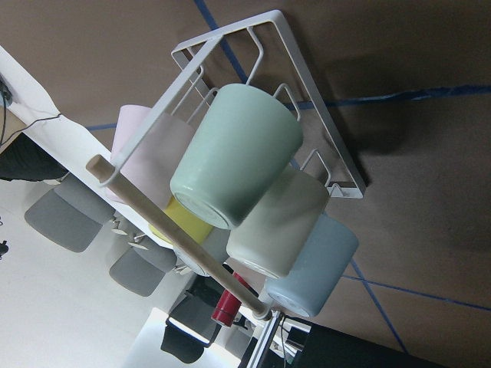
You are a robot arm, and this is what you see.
Input: How wide is the green cup from the gripper's point of view? Tell me briefly.
Output: Measured across, the green cup comes to 63 millimetres.
Input: The green cup — how long is it? Tell me briefly.
Output: The estimated length of the green cup is 98 millimetres.
